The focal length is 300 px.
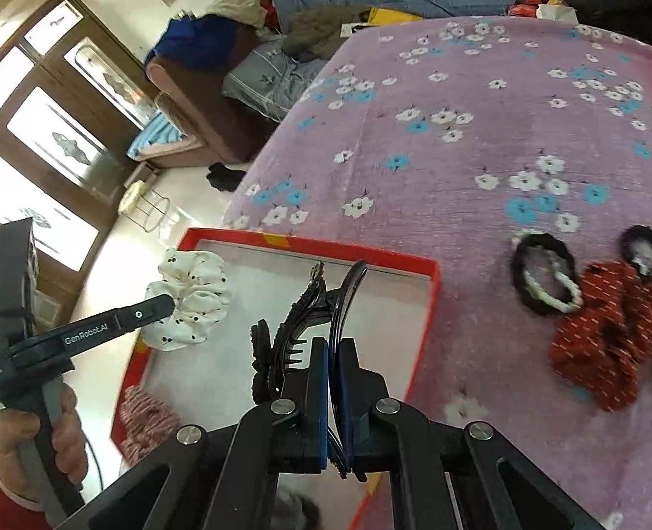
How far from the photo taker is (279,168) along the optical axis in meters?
0.343

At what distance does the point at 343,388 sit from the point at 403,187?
211 millimetres

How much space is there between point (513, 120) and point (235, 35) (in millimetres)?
1753

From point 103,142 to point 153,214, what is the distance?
1301mm

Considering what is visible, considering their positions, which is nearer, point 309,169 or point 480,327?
point 480,327

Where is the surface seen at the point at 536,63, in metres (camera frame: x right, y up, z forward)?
(0.276, 0.267, 0.255)

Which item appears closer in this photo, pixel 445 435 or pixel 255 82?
pixel 445 435

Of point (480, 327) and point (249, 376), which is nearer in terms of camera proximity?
point (480, 327)

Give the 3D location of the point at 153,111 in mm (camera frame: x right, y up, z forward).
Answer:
(-2052, 1828, 2798)

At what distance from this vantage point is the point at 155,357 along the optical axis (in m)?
0.282

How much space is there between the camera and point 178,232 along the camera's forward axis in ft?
6.305

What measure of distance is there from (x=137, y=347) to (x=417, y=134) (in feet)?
1.217

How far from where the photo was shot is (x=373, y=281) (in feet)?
0.730

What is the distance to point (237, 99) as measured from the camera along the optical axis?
1542 mm

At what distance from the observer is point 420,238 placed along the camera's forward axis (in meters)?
0.230

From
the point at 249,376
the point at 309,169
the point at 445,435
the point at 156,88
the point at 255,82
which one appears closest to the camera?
the point at 445,435

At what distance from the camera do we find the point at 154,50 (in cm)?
109.9

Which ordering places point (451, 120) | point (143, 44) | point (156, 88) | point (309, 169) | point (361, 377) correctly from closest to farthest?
point (361, 377) → point (451, 120) → point (309, 169) → point (143, 44) → point (156, 88)

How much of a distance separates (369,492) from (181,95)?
1786 millimetres

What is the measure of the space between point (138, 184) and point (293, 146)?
88.43 inches

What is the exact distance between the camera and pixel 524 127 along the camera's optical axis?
228 mm

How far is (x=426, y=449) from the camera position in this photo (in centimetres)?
5.9

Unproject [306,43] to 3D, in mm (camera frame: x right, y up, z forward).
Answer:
(-105, 1165, 1268)
